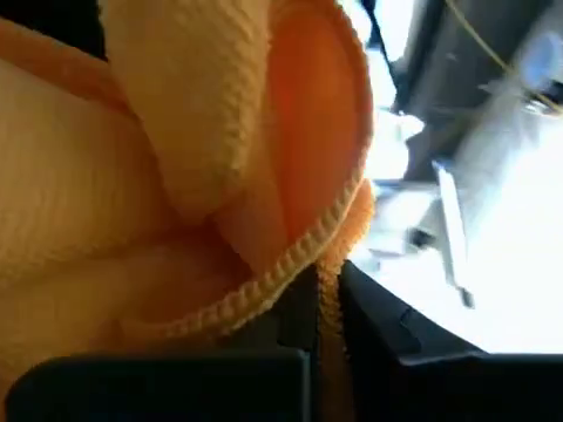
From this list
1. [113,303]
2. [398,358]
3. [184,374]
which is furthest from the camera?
[113,303]

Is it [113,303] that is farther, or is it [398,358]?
[113,303]

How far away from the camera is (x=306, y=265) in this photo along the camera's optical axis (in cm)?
9.2

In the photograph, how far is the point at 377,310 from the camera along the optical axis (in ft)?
0.24

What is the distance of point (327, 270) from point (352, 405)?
0.03m

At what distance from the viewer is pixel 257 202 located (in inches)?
4.28

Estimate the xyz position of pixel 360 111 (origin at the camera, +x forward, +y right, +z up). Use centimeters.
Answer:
(11.1, 2.3, 2.9)

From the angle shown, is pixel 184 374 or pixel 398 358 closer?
pixel 184 374

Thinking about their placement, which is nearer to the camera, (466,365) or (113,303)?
(466,365)

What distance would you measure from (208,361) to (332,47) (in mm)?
105

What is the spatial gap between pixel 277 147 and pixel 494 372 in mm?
93

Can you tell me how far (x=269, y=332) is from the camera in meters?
0.06

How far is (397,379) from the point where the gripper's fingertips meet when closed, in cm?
5.4

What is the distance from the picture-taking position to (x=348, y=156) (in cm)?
10.6

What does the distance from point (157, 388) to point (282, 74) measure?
103 mm

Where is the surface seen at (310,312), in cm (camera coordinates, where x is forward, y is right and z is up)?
(7.2, 0.6, -1.9)

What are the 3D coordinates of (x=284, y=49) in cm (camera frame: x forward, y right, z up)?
(11.8, 0.1, 5.0)

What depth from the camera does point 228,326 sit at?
0.09m

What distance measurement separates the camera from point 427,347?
0.195 feet

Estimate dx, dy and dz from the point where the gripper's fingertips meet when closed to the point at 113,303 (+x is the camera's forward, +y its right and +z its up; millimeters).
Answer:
(-4, -61, -7)

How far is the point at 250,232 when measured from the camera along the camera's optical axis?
107 mm

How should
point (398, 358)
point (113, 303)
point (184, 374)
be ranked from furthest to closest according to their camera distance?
point (113, 303), point (398, 358), point (184, 374)

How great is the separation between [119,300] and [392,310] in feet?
0.24

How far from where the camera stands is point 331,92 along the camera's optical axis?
4.51 inches
